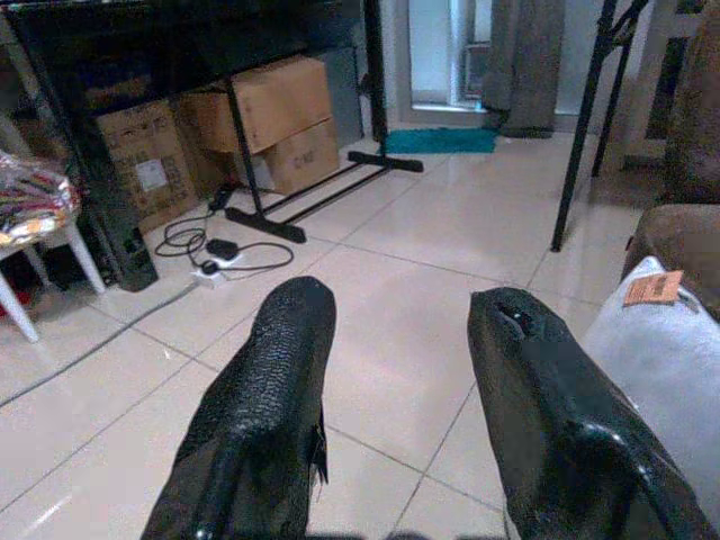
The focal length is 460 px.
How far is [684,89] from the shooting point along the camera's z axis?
57.9 centimetres

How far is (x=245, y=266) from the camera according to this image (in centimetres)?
126.6

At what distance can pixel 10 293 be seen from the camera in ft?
3.346

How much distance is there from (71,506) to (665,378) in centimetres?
85.5

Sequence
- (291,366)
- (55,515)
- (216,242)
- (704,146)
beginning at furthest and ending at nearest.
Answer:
(216,242)
(55,515)
(704,146)
(291,366)

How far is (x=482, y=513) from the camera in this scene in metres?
0.673

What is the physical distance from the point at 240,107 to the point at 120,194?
1.487 feet

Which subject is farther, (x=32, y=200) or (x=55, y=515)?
(x=32, y=200)

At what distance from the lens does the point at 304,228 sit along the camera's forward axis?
1.429 meters

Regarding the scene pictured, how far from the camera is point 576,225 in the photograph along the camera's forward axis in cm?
130.0

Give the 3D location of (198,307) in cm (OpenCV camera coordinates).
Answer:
(-41.2, 9.6, 113.6)

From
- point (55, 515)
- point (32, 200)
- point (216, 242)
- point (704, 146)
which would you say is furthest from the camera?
point (216, 242)

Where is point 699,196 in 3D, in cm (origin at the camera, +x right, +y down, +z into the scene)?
(44.5, -9.7, 61.3)

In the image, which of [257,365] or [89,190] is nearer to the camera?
[257,365]

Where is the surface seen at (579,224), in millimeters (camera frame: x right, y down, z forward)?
(606, -125, 1303)

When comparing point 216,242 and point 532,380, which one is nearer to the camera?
point 532,380

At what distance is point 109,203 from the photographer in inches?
44.42

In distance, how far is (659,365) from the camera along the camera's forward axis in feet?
1.357

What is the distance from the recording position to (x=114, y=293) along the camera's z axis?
1227mm

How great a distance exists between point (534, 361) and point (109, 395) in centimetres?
103.2

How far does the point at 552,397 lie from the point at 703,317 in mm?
459

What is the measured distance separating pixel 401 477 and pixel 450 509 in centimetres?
8.8

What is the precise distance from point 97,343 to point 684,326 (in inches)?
43.87
